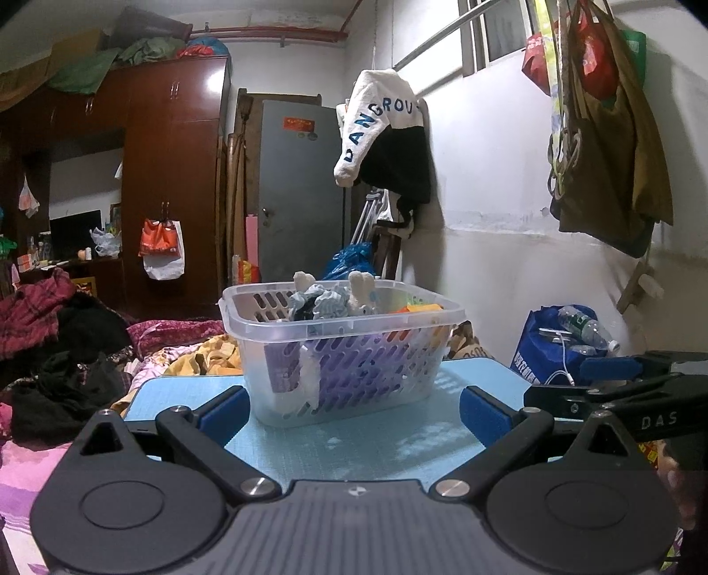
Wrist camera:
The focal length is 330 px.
What's the distance between pixel (x=319, y=71) and pixel (x=412, y=47)? (Unit: m) Number only.
=> 1.53
Please report the distance between the lens and pixel (x=523, y=361). (Unit: m) Number only.
=> 0.79
Please tell me the depth of pixel (x=319, y=71) as seen from the camera. (Unit: m) Number only.
=> 2.52
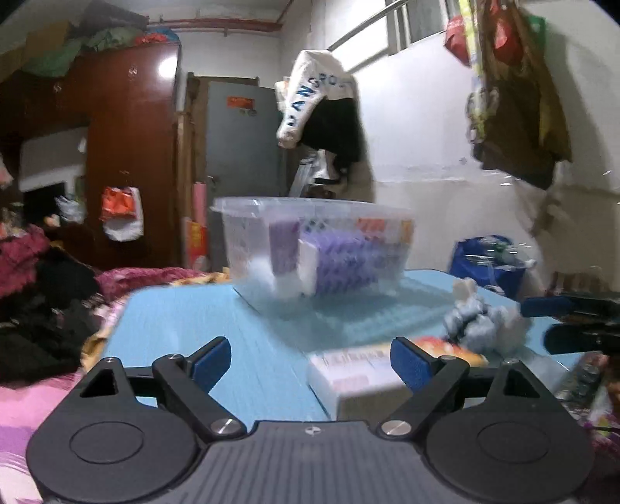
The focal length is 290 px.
What's the distance between pixel (x=156, y=173) and pixel (x=264, y=410)? (Unit: m) Number only.
=> 2.41
Please report the distance between the lens and pixel (x=156, y=173). (Unit: m) Number only.
=> 2.03
Please tell me the depth of pixel (x=75, y=168) as seen from the camera. (Unit: m) Number only.
=> 2.01
